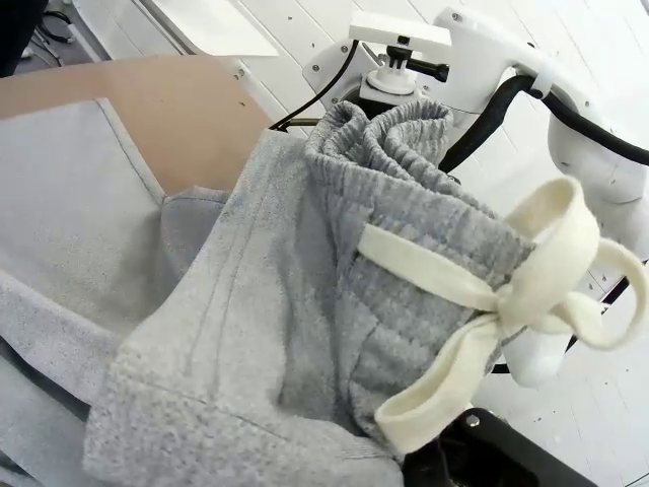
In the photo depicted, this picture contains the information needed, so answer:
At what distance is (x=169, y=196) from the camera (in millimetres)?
374

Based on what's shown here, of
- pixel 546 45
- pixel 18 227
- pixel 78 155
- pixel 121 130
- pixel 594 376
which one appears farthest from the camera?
pixel 594 376

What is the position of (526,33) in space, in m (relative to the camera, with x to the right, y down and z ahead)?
(0.901, -0.941, 1.243)

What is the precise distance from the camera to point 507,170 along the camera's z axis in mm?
1518

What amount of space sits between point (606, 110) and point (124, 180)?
6.582 ft

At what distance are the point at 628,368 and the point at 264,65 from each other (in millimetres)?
2417

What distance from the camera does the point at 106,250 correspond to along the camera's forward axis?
27.9 cm

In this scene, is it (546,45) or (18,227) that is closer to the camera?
(18,227)

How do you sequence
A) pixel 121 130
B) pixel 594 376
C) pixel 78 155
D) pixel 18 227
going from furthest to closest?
pixel 594 376
pixel 121 130
pixel 78 155
pixel 18 227

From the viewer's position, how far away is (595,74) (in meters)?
1.26

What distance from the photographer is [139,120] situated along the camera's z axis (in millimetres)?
398

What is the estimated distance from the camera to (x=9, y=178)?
0.729 feet

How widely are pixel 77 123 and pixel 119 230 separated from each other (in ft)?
0.46

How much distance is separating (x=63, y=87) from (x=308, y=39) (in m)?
1.30

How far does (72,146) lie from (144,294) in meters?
0.17

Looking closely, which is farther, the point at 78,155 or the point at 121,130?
the point at 121,130

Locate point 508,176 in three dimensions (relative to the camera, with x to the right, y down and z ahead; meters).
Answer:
(0.860, -0.331, 1.525)

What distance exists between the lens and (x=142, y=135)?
39.0cm

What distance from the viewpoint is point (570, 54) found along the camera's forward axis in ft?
4.07

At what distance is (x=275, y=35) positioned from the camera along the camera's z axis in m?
1.39

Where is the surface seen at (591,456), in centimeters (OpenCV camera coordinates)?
(174.8, 135.0, 162.7)

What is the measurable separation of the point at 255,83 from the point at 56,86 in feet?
4.37

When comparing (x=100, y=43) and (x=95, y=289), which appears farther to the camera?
(x=100, y=43)
